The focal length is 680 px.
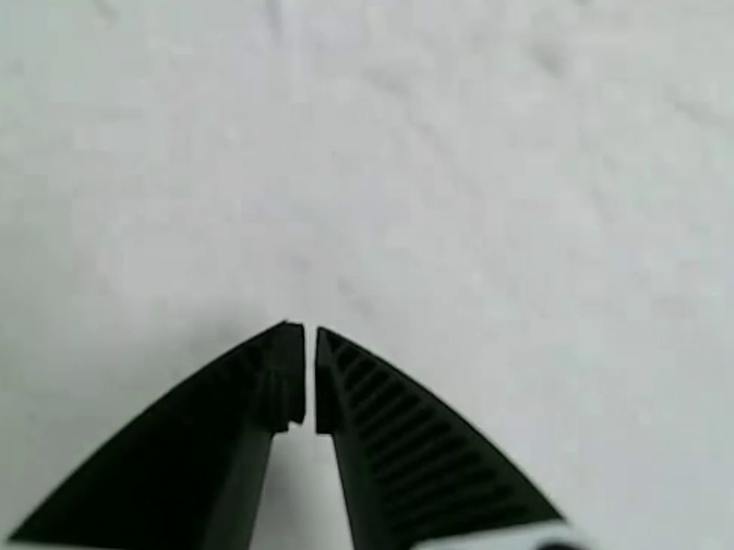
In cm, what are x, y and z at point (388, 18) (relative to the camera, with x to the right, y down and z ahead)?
(0.5, -6.4, 16.7)

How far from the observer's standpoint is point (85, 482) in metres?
0.088

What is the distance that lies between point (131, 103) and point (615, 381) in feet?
0.436

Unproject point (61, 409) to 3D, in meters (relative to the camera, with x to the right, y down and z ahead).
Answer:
(-0.072, 0.031, 0.158)

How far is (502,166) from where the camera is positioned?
0.156 meters

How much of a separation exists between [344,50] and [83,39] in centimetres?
7.2

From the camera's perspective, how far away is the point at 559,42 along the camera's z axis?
160mm

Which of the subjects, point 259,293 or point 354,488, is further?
point 259,293

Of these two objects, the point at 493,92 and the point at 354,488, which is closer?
the point at 354,488

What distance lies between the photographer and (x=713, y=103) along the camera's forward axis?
15.3 centimetres

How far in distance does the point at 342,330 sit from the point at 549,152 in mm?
62

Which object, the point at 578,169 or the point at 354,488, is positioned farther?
the point at 578,169

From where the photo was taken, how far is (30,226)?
169 millimetres

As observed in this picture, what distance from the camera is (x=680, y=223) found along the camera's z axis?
0.488ft

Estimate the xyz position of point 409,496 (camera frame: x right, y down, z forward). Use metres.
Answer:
(0.005, 0.029, 0.090)

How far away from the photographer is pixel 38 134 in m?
0.174

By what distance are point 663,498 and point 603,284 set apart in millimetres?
44

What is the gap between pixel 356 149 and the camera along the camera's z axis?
6.36 inches

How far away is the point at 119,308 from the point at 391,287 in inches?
2.57

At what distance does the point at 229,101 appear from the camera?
169 mm

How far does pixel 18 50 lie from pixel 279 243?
0.308ft
